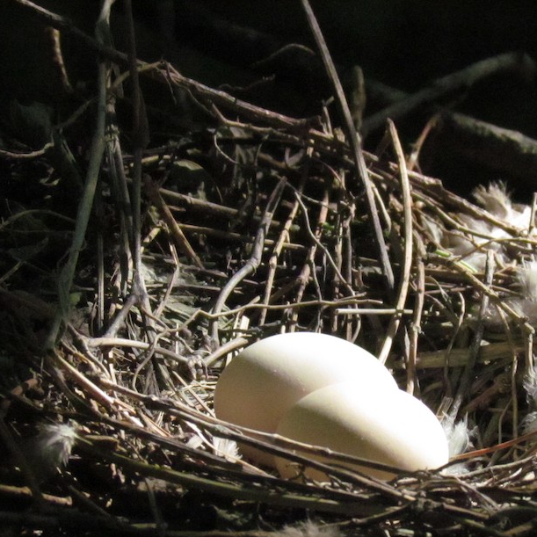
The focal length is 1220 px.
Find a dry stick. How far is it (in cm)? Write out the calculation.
Location: (406, 243)
Opposite edges: (383, 362), (391, 121)
Apparent size = √((391 − 383)² + (362 − 121)²) = 241 px
Real size ≈ 8.2 cm
Distance from the camera = focal length × real size / apparent size = 1220 × 8.2 / 241 = 41.5 cm
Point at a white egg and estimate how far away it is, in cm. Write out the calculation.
Location: (290, 379)
Opposite edges: (214, 402), (373, 355)
Apparent size = √((373 − 214)² + (402 − 355)²) = 166 px
Real size ≈ 4.8 cm
Distance from the camera = focal length × real size / apparent size = 1220 × 4.8 / 166 = 35.3 cm
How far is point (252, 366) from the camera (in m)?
0.356
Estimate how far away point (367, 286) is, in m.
0.438
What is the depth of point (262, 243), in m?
0.435
